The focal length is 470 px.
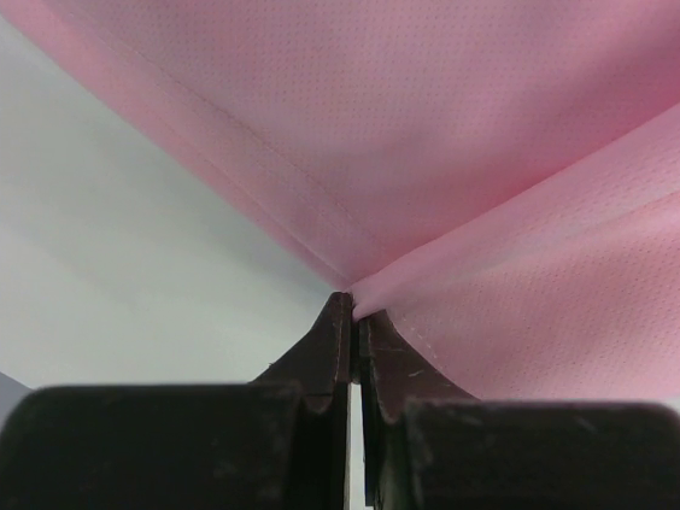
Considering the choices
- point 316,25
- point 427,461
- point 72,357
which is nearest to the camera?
point 427,461

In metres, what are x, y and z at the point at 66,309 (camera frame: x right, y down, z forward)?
(-0.123, 0.024, 0.215)

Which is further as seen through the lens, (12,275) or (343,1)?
(12,275)

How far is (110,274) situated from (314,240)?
0.095 metres

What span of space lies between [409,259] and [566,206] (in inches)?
1.78

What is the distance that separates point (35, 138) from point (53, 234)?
0.045 metres

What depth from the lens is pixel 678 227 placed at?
10.9 cm

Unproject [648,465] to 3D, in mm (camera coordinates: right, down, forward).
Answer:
(20, 14, 30)

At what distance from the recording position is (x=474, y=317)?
0.145 m

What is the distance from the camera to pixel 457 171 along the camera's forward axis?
0.119 metres

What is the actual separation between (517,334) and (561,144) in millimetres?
63

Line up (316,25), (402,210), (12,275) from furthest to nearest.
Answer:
(12,275)
(402,210)
(316,25)

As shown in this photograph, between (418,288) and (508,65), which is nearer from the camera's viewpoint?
(508,65)

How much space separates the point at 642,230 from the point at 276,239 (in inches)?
3.90

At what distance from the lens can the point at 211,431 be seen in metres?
0.033

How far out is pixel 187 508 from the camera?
0.099ft

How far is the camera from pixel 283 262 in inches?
6.09

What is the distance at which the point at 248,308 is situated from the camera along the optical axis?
0.583 feet

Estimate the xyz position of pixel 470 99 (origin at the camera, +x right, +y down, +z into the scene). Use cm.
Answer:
(3.0, -3.5, 10.4)

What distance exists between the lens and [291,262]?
15.4 centimetres

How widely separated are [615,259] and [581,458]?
0.107m

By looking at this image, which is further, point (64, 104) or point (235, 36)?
point (64, 104)

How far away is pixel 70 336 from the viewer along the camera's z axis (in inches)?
9.22
